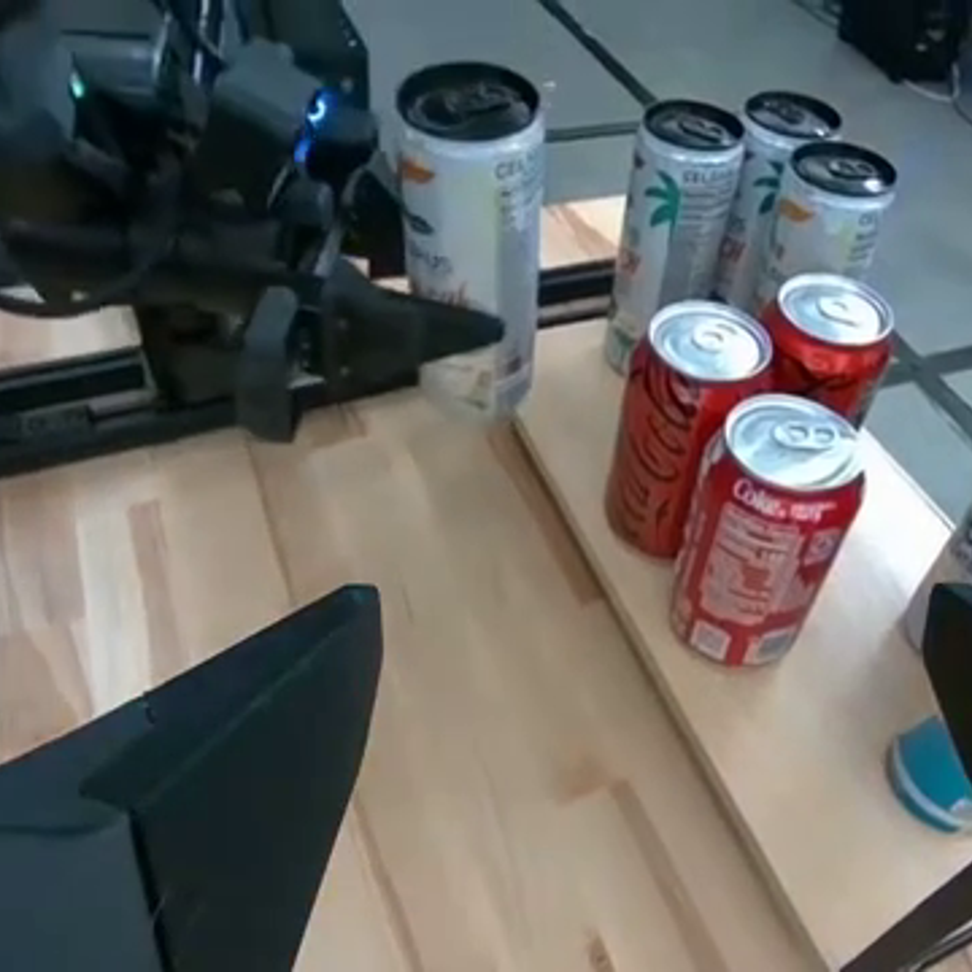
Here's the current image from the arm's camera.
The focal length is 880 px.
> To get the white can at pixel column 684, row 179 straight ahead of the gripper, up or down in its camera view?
Up.
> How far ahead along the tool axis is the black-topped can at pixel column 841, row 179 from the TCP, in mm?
365 millimeters.
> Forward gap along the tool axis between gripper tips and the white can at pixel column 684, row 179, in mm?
378 millimeters.
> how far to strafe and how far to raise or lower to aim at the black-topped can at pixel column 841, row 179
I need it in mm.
Right: 114 millimeters / up: 41 millimeters.
